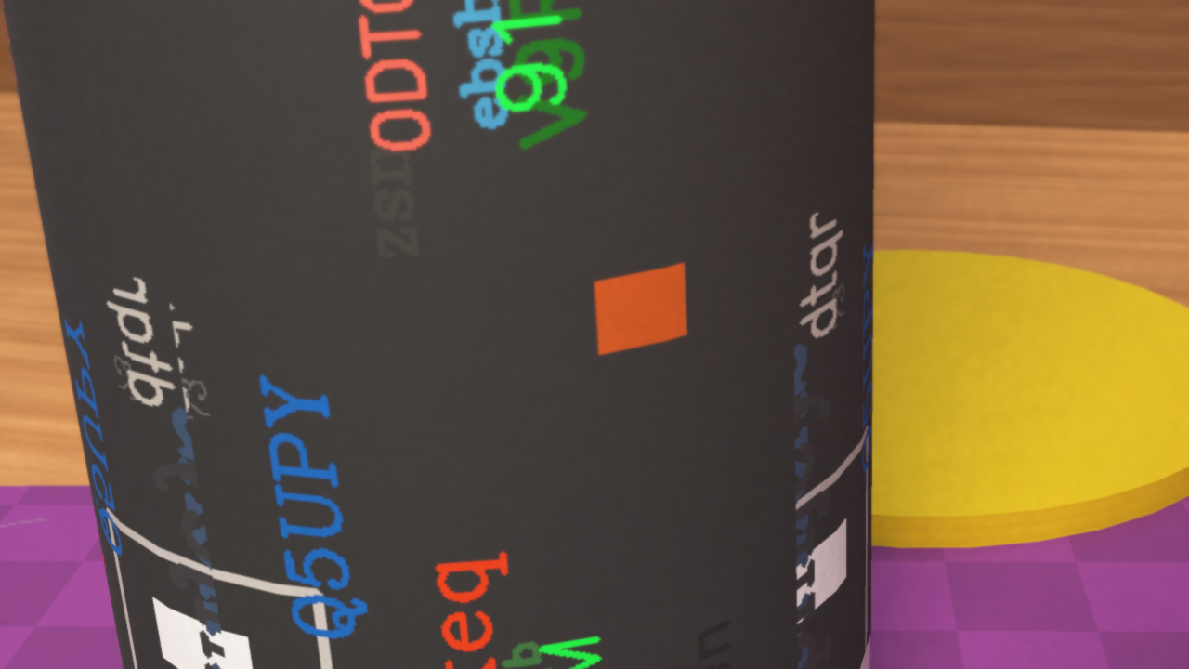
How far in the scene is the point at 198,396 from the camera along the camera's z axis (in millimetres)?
120

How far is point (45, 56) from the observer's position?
4.67 inches

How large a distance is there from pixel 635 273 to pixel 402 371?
0.02 meters

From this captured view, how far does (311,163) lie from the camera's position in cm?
11.0

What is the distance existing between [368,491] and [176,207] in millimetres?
23

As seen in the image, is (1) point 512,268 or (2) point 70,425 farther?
(2) point 70,425

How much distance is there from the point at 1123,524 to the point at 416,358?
0.368 ft

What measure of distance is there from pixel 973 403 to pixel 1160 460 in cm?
2.6

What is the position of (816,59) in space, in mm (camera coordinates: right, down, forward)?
(15, -19, 120)

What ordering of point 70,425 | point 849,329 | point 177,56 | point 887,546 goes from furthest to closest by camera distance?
point 70,425, point 887,546, point 849,329, point 177,56

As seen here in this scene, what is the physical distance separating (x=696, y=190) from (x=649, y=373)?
0.042 feet

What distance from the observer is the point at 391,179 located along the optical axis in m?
0.11

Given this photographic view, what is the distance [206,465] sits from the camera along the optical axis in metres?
0.12

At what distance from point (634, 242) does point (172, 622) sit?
47 millimetres

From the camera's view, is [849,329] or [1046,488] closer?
[849,329]

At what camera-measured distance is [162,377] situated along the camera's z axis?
12.2cm

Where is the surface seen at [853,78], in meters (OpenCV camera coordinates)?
(0.019, -0.018, 0.126)

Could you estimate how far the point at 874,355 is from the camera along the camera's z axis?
236 millimetres

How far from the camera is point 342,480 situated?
11.8 cm

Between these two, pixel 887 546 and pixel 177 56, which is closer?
pixel 177 56

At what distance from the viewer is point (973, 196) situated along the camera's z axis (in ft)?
1.02

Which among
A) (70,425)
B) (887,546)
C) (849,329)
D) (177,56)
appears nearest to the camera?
(177,56)

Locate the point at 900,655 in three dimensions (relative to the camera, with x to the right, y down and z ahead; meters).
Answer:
(0.031, 0.032, 0.176)
